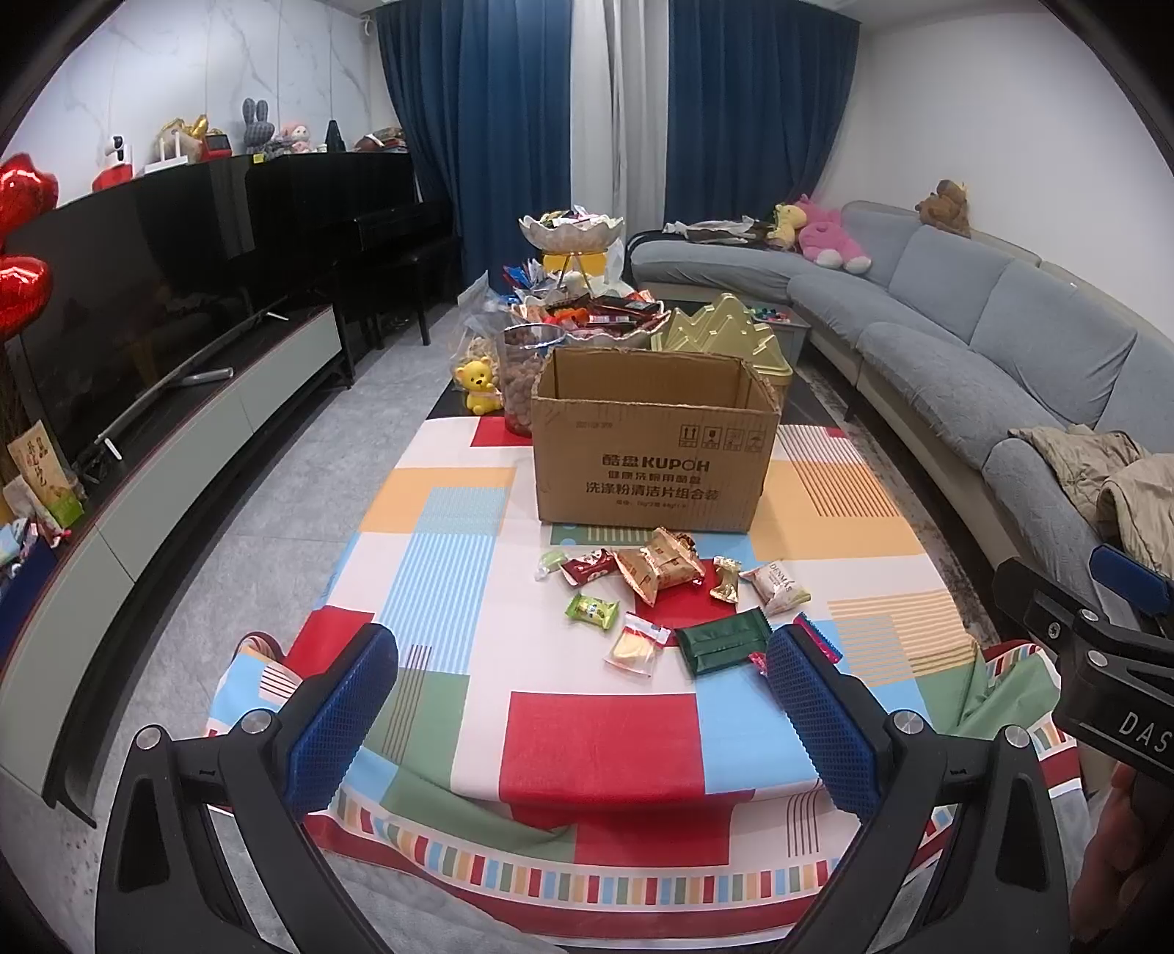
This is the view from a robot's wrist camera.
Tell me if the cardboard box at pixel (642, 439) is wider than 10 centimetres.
yes
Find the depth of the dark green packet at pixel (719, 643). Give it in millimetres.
362 millimetres
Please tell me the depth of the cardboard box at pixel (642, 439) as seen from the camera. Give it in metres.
0.409 metres
